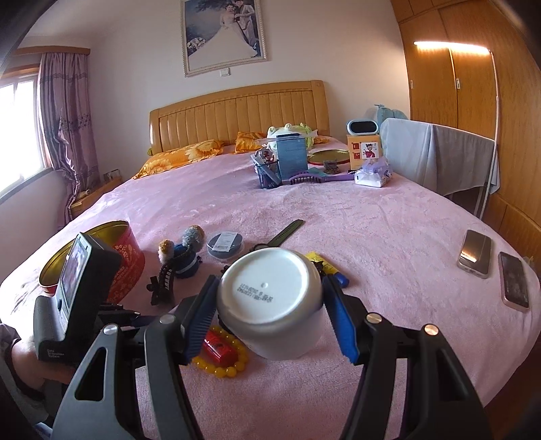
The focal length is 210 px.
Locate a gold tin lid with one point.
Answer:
[328,157]

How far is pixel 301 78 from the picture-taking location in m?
1.62

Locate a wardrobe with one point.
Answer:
(473, 85)

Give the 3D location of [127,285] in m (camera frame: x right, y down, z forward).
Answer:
(-0.259, 0.107, 0.292)

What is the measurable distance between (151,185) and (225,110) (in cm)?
109.7

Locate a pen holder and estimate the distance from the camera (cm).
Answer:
(269, 173), 73.8 cm

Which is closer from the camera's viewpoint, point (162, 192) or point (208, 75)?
point (162, 192)

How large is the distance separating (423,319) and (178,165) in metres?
1.66

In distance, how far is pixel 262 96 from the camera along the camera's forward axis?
166.3 cm

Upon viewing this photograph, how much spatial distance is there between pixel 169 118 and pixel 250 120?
2.794 feet

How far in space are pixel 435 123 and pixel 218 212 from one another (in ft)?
7.13

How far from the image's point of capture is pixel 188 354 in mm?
64

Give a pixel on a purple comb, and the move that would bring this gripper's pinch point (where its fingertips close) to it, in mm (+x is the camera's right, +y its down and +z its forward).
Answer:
(311, 178), offset (141, -210, 613)

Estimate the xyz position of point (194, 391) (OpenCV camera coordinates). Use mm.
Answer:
(-81, 169, 149)

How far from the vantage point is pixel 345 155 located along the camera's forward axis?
1.02 m

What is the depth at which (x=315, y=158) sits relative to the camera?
102.6 cm

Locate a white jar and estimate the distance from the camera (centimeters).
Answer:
(271, 301), 9.9 centimeters

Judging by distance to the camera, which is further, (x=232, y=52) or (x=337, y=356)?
(x=232, y=52)

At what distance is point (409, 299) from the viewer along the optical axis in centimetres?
22.7

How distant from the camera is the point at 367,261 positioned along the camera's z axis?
1.055ft

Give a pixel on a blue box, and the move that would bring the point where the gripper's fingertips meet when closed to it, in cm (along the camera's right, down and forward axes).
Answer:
(291,152), offset (7.0, -31.7, 63.9)

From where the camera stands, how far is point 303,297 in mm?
97
